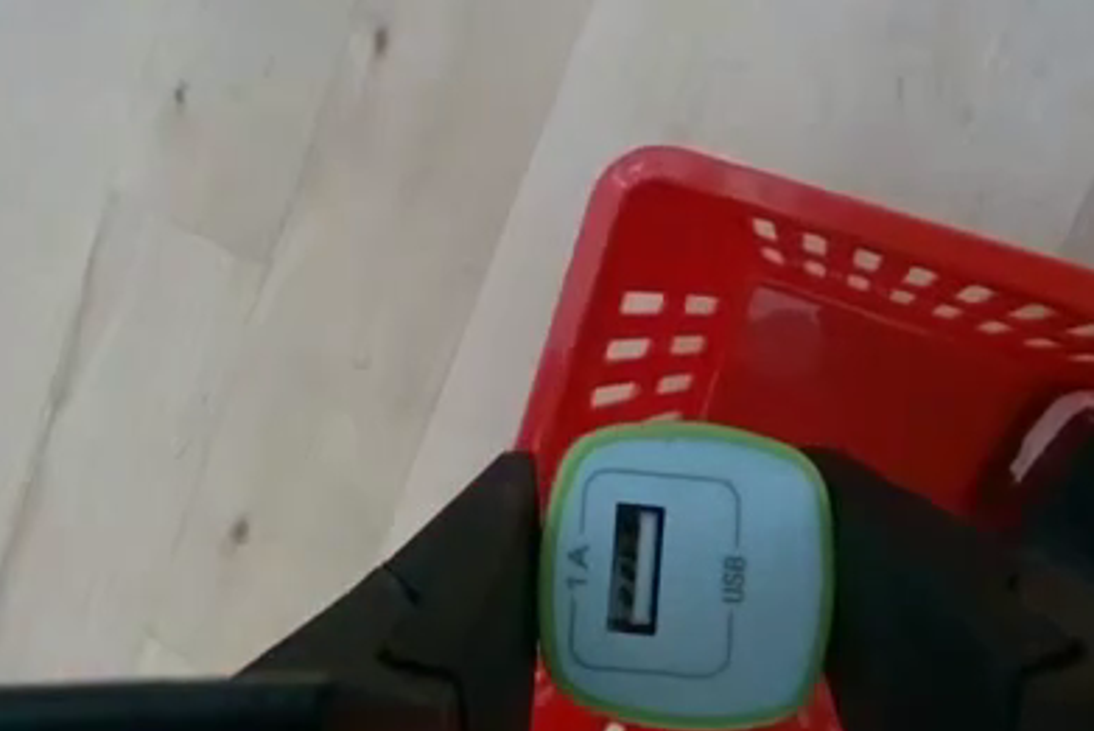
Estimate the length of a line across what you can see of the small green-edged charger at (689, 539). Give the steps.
True size: about 2.9 cm
Opposite edges: (675, 729), (698, 425)
Size in the image = sqrt((698 - 675)^2 + (729 - 425)^2) = 305 px
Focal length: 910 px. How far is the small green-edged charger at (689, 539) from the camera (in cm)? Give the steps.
Distance = focal length * true size / size in the image = 910 * 2.9 / 305 = 8.7 cm
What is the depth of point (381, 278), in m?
0.189
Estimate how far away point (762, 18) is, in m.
0.163
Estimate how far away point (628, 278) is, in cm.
12.3
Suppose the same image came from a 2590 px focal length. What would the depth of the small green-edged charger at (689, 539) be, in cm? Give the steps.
Distance = focal length * true size / size in the image = 2590 * 2.9 / 305 = 24.6 cm
